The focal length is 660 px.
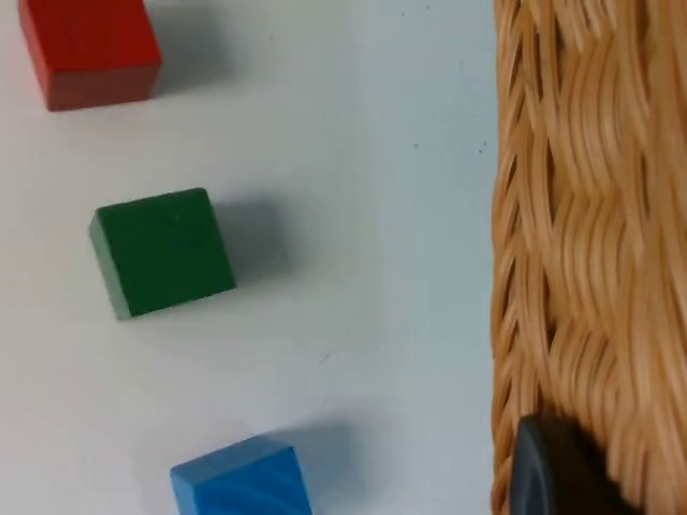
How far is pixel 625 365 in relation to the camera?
0.280ft

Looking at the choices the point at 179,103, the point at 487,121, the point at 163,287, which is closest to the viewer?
the point at 163,287

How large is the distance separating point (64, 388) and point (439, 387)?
21.1 cm

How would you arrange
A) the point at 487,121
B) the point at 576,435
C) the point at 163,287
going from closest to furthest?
the point at 576,435 < the point at 163,287 < the point at 487,121

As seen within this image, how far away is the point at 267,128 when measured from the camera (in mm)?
383

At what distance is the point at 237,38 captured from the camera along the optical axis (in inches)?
15.11

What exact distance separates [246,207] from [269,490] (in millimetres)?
154

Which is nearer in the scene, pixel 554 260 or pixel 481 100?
pixel 554 260

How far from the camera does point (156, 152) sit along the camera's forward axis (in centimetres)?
35.2

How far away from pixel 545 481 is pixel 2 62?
33.3 cm

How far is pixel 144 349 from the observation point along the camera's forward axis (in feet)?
1.095

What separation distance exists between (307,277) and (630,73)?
298mm

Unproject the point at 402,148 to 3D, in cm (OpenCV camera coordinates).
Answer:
(3.5, -7.7, 42.0)

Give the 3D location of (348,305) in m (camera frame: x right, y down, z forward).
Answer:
(0.000, 0.021, 0.386)

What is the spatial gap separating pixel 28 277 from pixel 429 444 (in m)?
0.239

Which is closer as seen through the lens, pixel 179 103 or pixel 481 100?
pixel 179 103

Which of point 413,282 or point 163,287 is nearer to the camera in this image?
point 163,287

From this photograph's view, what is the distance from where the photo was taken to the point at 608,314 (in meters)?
0.093

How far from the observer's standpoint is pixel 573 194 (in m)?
0.102

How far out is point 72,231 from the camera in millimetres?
328

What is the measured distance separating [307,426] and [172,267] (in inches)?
4.92

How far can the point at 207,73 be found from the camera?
0.372 meters

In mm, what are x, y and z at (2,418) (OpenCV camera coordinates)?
(-157, 68, 302)
